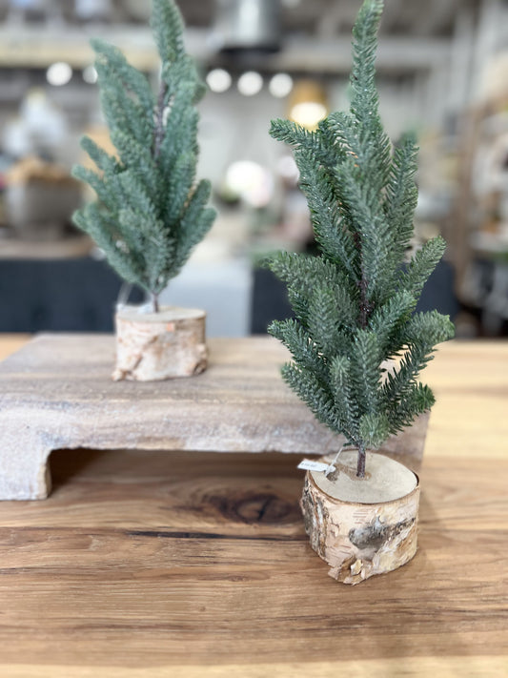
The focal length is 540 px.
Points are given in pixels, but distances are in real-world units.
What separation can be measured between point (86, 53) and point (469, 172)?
4.31 m

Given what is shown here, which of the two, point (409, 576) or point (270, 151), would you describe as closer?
point (409, 576)

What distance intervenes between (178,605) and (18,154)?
462cm

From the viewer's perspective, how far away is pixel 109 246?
717 mm

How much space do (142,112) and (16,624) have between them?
0.59 metres

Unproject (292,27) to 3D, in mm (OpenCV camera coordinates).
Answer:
(444, -3630, 6348)

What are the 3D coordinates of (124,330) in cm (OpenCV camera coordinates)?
(-17, -1, 70)

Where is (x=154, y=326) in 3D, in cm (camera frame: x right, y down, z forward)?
(-12, -2, 69)

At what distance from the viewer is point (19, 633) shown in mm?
438

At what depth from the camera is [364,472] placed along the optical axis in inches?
21.4

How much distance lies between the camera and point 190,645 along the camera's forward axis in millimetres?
429

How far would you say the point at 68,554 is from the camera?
1.78ft

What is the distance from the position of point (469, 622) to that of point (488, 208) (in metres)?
4.47

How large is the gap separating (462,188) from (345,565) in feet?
16.4

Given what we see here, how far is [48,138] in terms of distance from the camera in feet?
9.29

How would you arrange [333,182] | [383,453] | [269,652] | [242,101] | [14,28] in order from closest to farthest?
1. [269,652]
2. [333,182]
3. [383,453]
4. [14,28]
5. [242,101]

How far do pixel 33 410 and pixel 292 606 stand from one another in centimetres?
36

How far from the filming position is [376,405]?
51 cm

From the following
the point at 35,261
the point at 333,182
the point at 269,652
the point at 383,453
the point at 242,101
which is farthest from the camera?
the point at 242,101

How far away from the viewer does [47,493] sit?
65 cm

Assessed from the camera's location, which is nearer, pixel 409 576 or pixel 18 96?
pixel 409 576

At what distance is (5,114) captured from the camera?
705 cm

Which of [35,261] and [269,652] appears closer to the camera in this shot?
[269,652]
